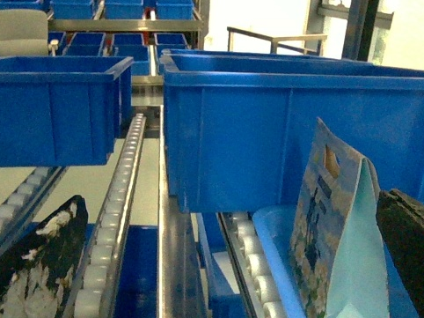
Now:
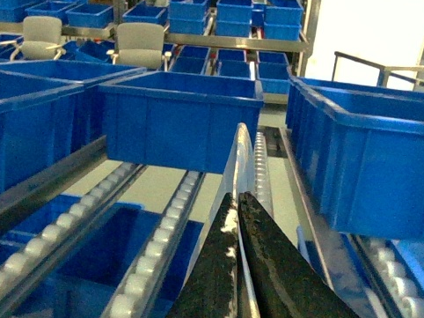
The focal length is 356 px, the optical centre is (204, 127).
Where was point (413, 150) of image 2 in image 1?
[252, 106]
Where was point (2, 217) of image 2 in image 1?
out of view
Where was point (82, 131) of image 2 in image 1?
out of view
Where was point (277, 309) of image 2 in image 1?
on the gripper
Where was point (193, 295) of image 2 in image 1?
on the gripper
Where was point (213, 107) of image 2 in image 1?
[52, 86]
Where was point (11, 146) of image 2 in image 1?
out of view
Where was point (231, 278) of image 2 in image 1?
on the gripper
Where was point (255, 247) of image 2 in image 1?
on the gripper
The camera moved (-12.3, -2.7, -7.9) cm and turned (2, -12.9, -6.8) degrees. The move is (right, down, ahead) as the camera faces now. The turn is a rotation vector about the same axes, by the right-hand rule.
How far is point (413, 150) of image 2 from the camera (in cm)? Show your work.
Same point in image 1: (252, 106)
Lens distortion: small
Without the rotation = (252, 106) rotated by (-2, 12.9, 6.8) degrees = (339, 129)
Shift in x = 339 - 413 = -74 px
Pixels from centre = 339 - 204 = 135 px
Depth = (focal length * move right - pixels from centre * move ahead) / shift = (356 * (-12.3) - 135 * (-7.9)) / (-74) = (-4378.8 - (-1066.5)) / (-74) = -3312.3 / (-74) = 44.8 cm
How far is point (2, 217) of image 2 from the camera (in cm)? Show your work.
Same point in image 1: out of view, so can't triangulate
Depth ~ 49.0 cm
